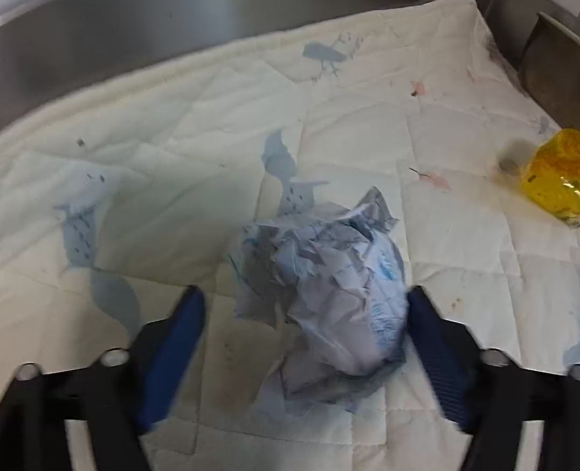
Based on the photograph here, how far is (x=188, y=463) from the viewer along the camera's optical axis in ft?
0.34

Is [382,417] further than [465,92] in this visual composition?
No

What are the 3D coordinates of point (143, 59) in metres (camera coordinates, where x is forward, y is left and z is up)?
(0.126, 0.069, 0.079)

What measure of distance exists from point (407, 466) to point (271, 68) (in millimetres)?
217

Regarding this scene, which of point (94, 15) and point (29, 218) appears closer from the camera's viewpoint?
point (94, 15)

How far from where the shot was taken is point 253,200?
170 mm

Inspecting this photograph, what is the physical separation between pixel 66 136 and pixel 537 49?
42.8cm

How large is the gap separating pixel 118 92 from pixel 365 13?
0.19 meters

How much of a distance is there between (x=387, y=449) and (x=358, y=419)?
1.9 centimetres

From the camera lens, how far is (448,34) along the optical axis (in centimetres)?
27.6

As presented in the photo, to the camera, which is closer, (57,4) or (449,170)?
(57,4)

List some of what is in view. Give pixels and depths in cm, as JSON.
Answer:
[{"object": "yellow plastic wrapper", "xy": [571, 174], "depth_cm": 16.7}, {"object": "white quilted cloth", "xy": [140, 191], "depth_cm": 15.9}]

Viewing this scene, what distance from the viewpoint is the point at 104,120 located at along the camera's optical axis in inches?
4.91

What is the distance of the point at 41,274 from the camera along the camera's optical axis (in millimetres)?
129

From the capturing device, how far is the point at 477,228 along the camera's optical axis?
0.581 feet

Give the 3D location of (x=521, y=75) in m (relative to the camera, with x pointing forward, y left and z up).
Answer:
(0.290, -0.276, 0.185)

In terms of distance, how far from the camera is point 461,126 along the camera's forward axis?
0.23 metres

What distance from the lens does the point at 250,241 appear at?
109mm
